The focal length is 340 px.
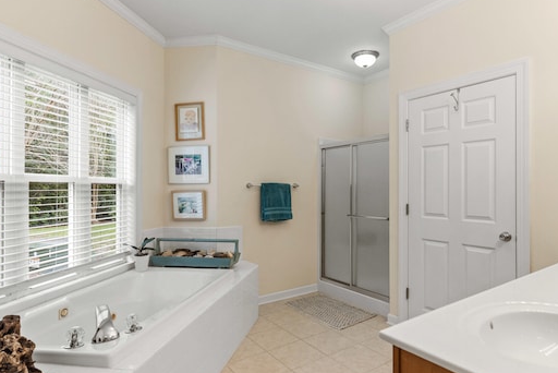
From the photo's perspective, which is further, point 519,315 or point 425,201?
point 425,201

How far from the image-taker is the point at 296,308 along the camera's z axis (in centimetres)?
339

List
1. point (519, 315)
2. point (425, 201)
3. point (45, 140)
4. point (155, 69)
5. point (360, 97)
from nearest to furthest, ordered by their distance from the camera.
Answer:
point (519, 315) → point (45, 140) → point (425, 201) → point (155, 69) → point (360, 97)

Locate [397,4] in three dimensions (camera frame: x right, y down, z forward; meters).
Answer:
(0.90, -1.38, 2.53)

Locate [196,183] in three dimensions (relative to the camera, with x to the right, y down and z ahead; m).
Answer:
(-0.76, -0.03, 3.25)

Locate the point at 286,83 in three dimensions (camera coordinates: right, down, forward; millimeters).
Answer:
(84, -1110, 3678)

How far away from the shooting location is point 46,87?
2.19 m

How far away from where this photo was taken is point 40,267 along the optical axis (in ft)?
6.99

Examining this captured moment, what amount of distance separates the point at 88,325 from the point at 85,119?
4.53 ft

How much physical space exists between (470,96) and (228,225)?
7.51 feet

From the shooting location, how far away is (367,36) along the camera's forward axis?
121 inches

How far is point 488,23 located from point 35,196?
3.05 m

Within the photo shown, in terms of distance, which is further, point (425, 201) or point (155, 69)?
point (155, 69)

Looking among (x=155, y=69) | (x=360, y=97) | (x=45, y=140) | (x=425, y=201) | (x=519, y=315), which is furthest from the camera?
(x=360, y=97)

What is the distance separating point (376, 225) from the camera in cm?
325

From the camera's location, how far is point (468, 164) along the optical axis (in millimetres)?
2311

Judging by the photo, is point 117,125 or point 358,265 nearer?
point 117,125

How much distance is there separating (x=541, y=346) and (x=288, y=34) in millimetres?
2922

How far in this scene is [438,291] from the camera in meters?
2.51

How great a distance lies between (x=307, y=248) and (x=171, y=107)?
6.69ft

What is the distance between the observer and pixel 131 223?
2983 millimetres

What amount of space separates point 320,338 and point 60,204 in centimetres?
207

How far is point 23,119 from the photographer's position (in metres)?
2.01
